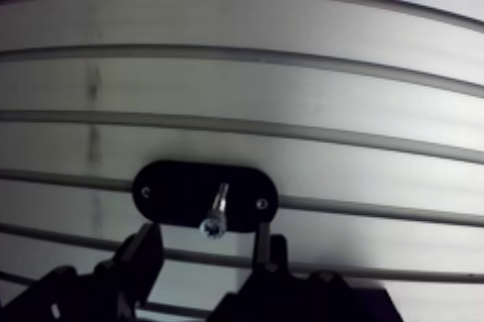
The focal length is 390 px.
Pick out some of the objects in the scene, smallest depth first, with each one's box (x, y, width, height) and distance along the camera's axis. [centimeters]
- silver metal bolt: [200, 184, 29, 55], 22.7 cm
- black oval plate: [132, 160, 146, 72], 25.9 cm

